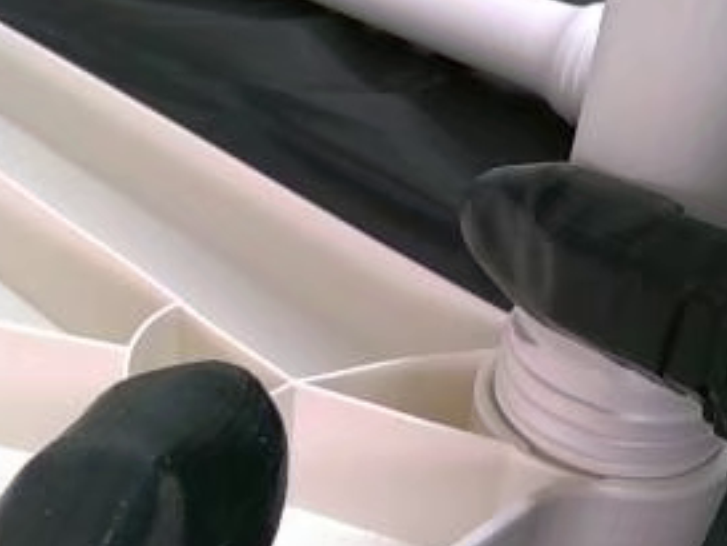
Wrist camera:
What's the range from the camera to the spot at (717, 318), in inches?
5.9 in.
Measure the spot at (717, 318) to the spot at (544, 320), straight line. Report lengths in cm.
4.5 cm.
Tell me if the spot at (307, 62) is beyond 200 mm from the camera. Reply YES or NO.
YES.
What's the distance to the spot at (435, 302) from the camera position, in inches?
9.8 in.
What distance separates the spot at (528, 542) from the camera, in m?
0.203 m.
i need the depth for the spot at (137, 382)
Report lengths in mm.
90 mm.
